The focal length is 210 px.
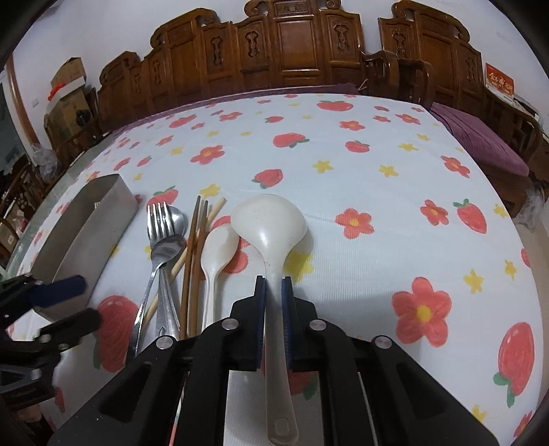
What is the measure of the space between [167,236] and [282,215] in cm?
12.1

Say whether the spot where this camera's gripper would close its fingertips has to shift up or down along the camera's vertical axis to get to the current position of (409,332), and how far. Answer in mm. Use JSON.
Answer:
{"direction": "down", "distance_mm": 34}

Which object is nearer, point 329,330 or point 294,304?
point 329,330

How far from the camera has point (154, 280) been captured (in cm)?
17.1

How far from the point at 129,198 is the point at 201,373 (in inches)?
10.09

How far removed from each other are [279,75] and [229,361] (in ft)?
4.04

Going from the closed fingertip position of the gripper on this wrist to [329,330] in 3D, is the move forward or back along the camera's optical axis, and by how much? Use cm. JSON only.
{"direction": "back", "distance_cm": 5.5}

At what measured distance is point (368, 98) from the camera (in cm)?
41.3

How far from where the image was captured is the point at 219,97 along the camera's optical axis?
1.01 metres

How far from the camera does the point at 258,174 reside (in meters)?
0.25

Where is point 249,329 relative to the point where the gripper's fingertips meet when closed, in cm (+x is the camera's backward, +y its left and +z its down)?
(5.1, 1.1, 0.3)

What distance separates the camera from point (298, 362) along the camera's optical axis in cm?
6.6

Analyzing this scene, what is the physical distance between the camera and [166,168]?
0.997 feet

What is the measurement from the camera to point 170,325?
143 mm

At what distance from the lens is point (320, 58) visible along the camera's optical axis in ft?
2.65

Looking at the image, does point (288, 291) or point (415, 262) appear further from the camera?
point (415, 262)

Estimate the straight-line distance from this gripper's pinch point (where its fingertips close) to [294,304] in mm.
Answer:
35

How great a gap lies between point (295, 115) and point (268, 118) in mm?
52

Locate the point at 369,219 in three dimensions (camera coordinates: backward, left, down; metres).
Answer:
(-0.181, -0.088, -0.011)

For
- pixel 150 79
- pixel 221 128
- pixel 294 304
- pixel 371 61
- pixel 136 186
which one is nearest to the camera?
pixel 294 304

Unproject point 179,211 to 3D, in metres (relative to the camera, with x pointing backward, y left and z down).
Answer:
(-0.207, 0.098, -0.021)

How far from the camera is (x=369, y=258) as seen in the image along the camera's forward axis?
0.513 ft

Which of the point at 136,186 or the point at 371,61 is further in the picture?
the point at 371,61

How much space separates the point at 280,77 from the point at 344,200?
1.08m

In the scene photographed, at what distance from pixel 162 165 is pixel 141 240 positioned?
0.17 metres

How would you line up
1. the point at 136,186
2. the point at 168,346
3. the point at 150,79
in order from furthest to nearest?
1. the point at 150,79
2. the point at 136,186
3. the point at 168,346

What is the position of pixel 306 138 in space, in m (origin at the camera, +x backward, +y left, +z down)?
(-0.292, -0.050, -0.140)
